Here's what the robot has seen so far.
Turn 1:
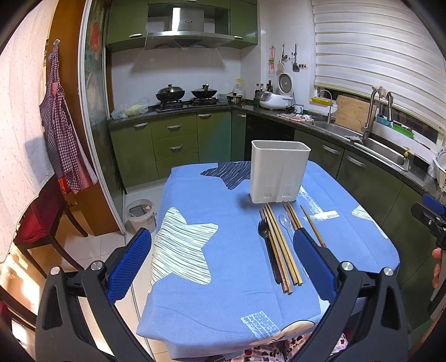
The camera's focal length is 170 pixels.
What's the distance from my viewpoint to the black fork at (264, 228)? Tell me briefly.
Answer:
0.37 m, roughly.
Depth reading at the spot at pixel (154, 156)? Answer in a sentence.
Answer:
Its depth is about 1.64 m.
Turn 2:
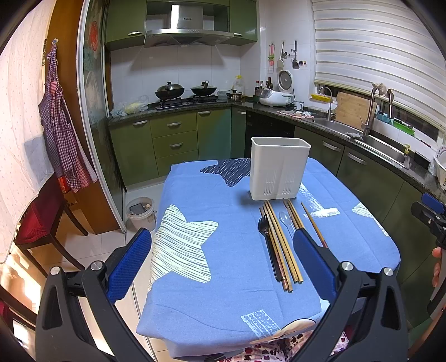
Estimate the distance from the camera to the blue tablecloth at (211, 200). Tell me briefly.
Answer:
Estimated at 0.46 m.
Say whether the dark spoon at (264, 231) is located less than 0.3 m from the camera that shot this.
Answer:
Nope
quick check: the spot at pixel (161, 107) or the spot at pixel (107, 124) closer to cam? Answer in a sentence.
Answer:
It's the spot at pixel (107, 124).
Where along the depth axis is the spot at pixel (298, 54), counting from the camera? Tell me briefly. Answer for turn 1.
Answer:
Maybe 1.29 m.
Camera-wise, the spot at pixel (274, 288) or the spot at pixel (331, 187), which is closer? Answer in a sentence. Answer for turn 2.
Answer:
The spot at pixel (274, 288) sits closer.
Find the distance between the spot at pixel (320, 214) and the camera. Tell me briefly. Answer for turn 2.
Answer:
0.40 m, roughly.
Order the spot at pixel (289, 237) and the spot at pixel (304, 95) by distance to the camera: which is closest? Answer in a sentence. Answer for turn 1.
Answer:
The spot at pixel (289, 237) is closest.
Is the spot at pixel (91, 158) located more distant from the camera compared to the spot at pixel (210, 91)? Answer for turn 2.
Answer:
Nope
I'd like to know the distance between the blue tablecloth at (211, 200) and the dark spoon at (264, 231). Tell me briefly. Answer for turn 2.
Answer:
Straight line: 0.17 m.
